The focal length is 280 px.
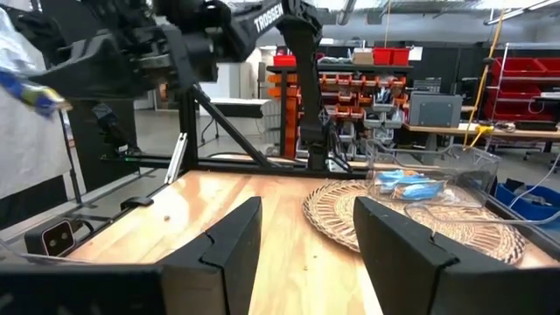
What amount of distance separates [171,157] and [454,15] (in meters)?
5.40

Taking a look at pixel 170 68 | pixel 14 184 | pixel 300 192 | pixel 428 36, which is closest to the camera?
pixel 170 68

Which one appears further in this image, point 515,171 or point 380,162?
point 515,171

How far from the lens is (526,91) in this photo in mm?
3761

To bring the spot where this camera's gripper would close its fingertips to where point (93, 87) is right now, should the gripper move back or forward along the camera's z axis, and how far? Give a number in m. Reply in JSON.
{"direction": "forward", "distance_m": 0.147}

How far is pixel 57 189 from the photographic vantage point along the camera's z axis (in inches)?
81.03

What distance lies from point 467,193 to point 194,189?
0.64 metres

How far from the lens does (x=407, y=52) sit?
2.28m

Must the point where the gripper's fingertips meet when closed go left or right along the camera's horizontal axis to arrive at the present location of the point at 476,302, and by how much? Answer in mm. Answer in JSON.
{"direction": "right", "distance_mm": 23}

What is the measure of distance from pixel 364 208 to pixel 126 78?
259mm

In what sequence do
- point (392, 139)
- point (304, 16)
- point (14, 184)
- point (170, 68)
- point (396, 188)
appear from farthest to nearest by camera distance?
point (392, 139), point (14, 184), point (396, 188), point (304, 16), point (170, 68)

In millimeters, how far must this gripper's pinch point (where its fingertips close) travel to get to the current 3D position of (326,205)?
496

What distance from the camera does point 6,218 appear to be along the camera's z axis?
1.78 metres

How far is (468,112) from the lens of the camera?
8.538 feet

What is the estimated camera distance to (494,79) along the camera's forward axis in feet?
12.81

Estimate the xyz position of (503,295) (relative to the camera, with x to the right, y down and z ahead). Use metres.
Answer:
(0.035, 0.021, 0.044)

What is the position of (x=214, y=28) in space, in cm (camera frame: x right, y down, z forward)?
(-9.0, -17.5, 37.7)

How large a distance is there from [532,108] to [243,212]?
4655mm

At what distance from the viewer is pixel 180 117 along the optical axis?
2.523 feet

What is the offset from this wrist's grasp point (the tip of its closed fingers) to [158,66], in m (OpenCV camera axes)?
(-0.122, -0.102, 0.147)

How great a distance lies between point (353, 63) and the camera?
2418 mm

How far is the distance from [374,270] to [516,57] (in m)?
5.26

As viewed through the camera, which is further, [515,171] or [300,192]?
[515,171]

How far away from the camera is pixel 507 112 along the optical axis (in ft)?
12.35

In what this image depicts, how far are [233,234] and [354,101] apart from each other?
8.158 ft

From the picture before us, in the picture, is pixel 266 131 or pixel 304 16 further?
pixel 266 131

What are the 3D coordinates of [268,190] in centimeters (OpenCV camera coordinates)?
(-3.3, 7.5, 68.4)
